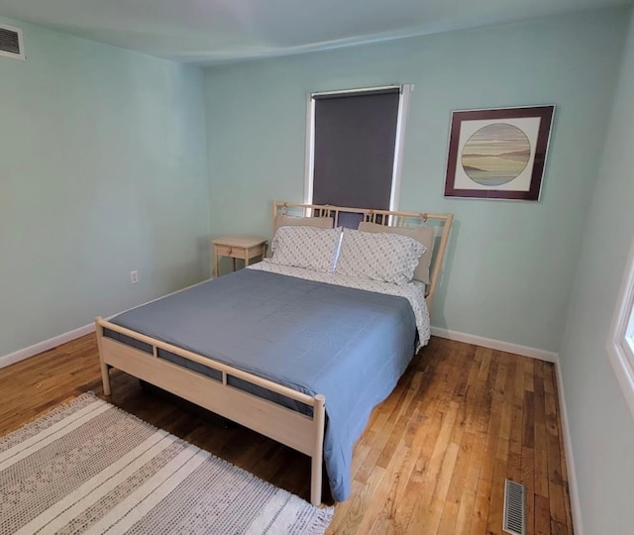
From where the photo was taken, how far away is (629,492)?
1.03m

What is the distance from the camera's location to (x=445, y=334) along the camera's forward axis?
10.4 feet

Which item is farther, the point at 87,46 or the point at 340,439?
the point at 87,46

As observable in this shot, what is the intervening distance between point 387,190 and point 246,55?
176 centimetres

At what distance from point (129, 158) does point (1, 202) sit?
105 centimetres

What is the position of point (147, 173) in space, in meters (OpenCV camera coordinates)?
(-1.59, -0.88, 3.40)

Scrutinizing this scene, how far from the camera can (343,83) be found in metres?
3.13

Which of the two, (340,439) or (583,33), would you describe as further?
(583,33)

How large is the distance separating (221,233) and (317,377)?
116 inches

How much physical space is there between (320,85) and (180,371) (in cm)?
265

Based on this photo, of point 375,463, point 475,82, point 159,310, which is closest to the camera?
point 375,463

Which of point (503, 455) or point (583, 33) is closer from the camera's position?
point (503, 455)

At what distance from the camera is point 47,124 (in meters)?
2.61

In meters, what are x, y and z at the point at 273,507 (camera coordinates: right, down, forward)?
(-0.18, 1.02, 1.54)

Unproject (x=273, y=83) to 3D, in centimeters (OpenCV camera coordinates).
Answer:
(-41, -174, 344)

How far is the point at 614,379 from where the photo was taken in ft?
4.46

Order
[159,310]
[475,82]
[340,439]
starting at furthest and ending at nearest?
1. [475,82]
2. [159,310]
3. [340,439]

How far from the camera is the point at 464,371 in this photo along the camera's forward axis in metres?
2.66

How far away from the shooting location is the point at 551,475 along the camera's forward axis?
1747 millimetres

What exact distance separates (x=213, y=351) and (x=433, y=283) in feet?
6.25

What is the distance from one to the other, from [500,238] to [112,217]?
321cm

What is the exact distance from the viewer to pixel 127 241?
10.9ft

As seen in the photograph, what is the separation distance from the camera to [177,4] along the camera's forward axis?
2.16 metres
